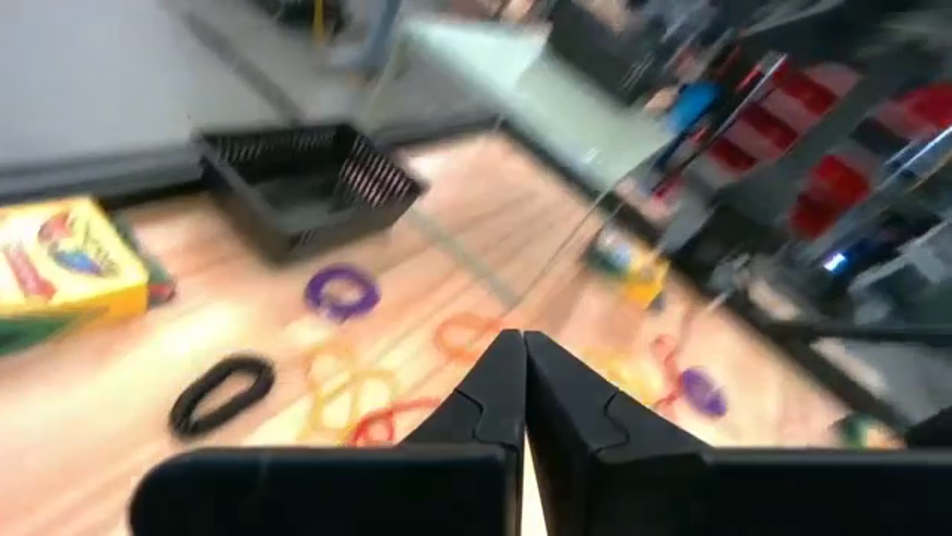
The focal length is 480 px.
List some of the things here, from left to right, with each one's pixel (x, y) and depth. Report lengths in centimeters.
yellow crayon box: [64, 267]; 25.0 cm
black oval ring: [182, 423]; 24.4 cm
black plastic basket: [296, 192]; 42.3 cm
purple ring: [316, 297]; 34.8 cm
red rubber band: [360, 435]; 29.1 cm
orange rubber band: [479, 325]; 41.4 cm
red rubber band: [665, 349]; 53.1 cm
purple object: [698, 387]; 50.7 cm

